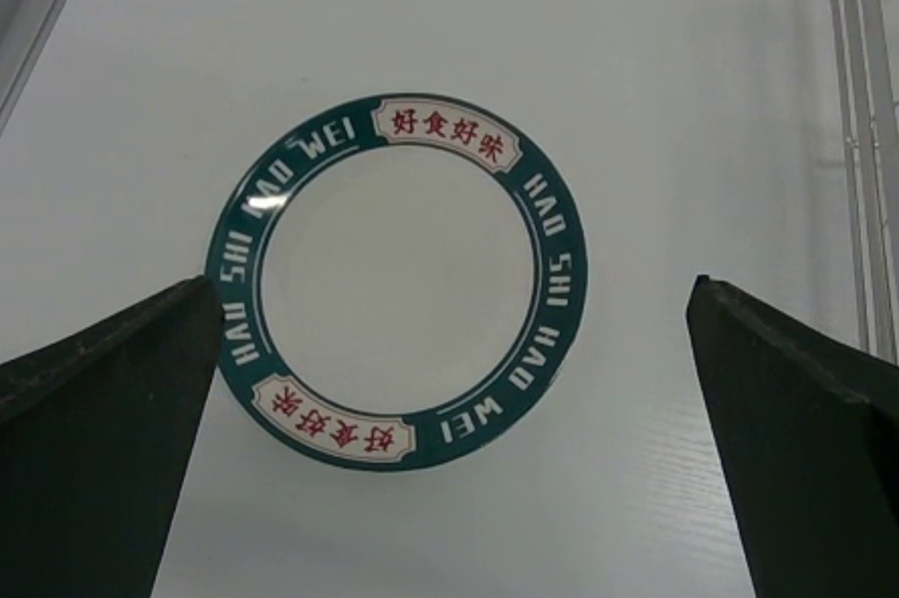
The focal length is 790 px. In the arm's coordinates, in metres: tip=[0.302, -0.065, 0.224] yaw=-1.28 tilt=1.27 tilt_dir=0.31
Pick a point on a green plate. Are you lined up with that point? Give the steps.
Green plate: pixel (398, 320)
Spot straight below the gripper: (499, 434)
Gap right in the image: about -0.047 m
Gap up in the image: about 0.054 m
Image right, in the arm's axes = (cos(yaw), sin(yaw)) = (cos(-1.28), sin(-1.28)) = (0.287, -0.958)
Image up, in the arm's axes = (-sin(yaw), cos(yaw)) = (0.958, 0.287)
Move = gap right * image right + gap up * image up = -0.047 * (0.287, -0.958) + 0.054 * (0.958, 0.287) = (0.038, 0.061) m
Goal = tip + move = (0.302, -0.065) + (0.038, 0.061) = (0.340, -0.004) m
Distance to move = sqrt(0.038^2 + 0.061^2) = 0.072 m
Lined up (within 0.02 m)? 0.072 >= 0.02, so no
